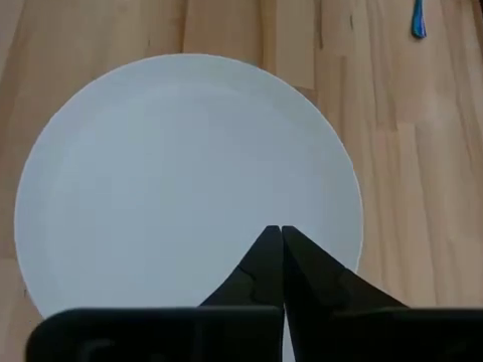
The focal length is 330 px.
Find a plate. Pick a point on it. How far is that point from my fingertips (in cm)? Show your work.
Where the fingertips would meet: at (287, 239), depth ≈ 10.9 cm
Plate: at (188, 155), depth ≈ 27.8 cm
Forward = object depth - fingertip depth = 27.8 - 10.9 = 16.9 cm
Right of the fingertips ≈ -6.7 cm
Down from the fingertips ≈ -4.2 cm
Straight-line distance = √(forward² + right² + down²) = √(16.9² + (-6.7)² + (-4.2)²) = 18.7 cm
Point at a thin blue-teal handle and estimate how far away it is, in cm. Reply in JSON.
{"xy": [419, 28], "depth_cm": 39.9}
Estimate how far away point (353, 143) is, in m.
0.331
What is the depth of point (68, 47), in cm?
28.3
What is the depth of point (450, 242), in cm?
32.7
